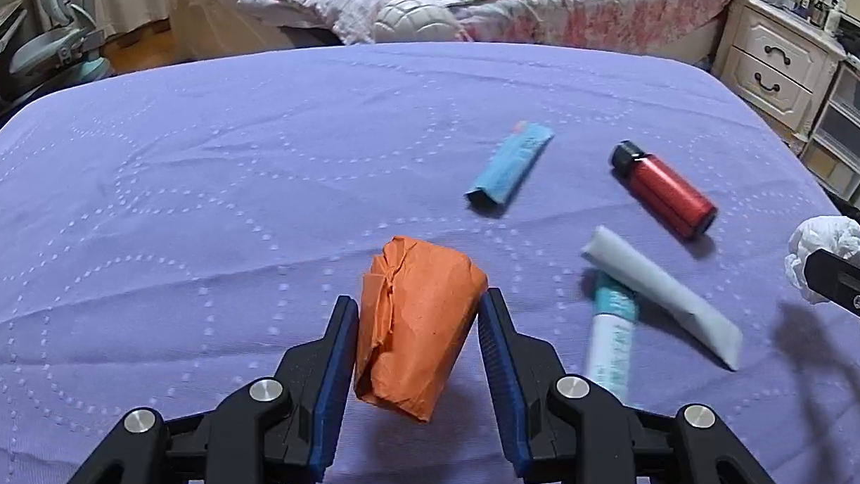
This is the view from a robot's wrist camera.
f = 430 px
**To pick up the orange paper wad, how wide is it across? (Unit: millimetres) No need to be exact.**
roughly 30 millimeters

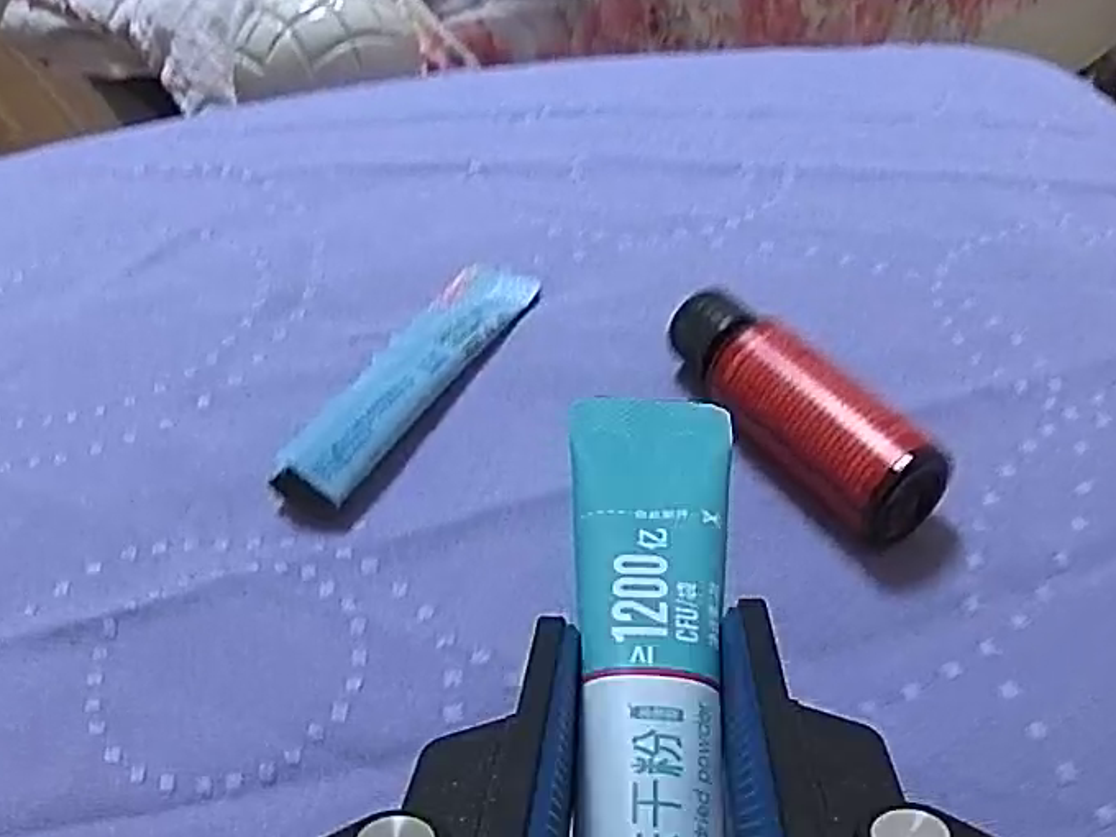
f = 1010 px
**To pick up the red bottle, how wide is it across? (Unit: millimetres) No need to be exact.**
roughly 26 millimeters

